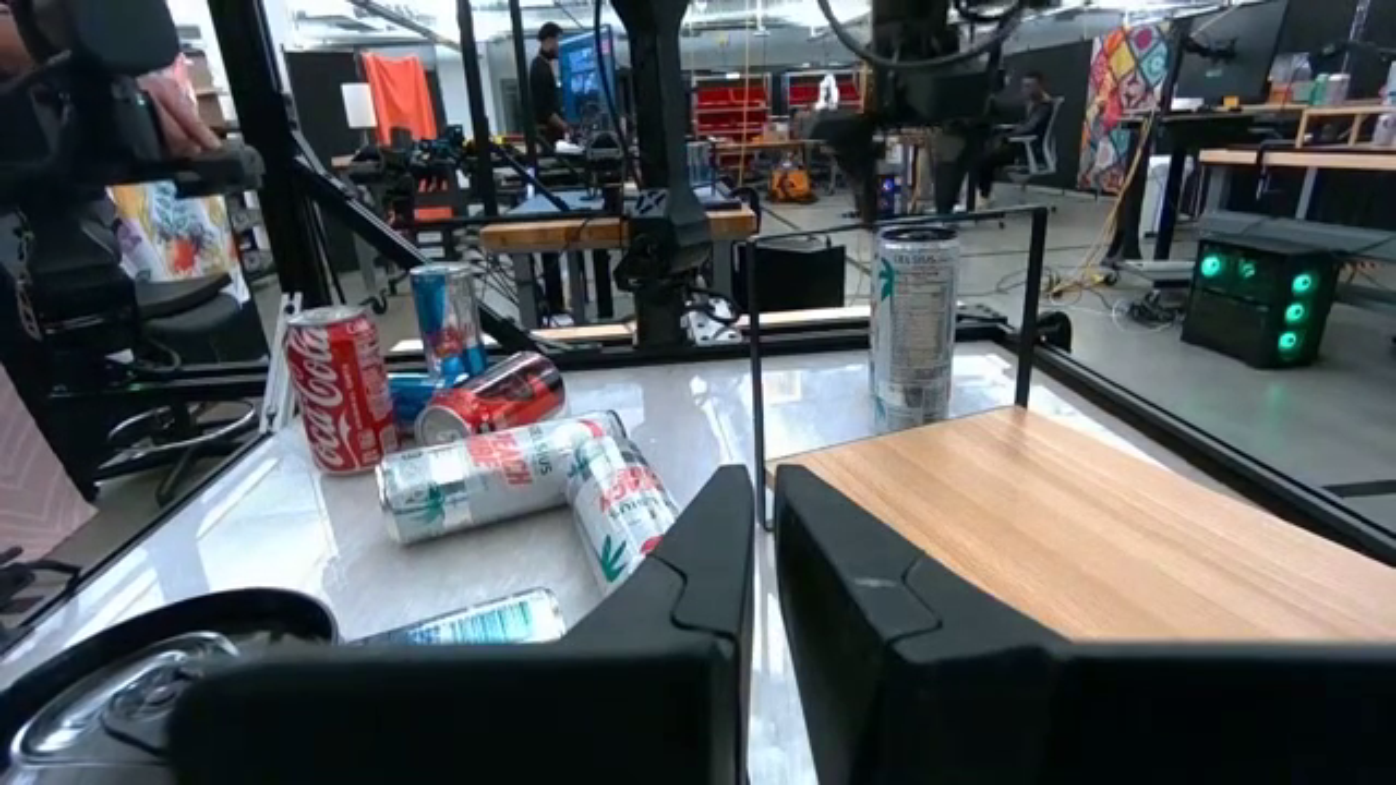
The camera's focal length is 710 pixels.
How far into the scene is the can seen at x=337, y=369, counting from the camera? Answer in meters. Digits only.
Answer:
0.52
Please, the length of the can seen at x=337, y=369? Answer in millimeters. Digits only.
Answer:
126
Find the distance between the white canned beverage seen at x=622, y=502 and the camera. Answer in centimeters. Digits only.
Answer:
36
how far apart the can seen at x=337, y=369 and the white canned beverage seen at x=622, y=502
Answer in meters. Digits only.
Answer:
0.28
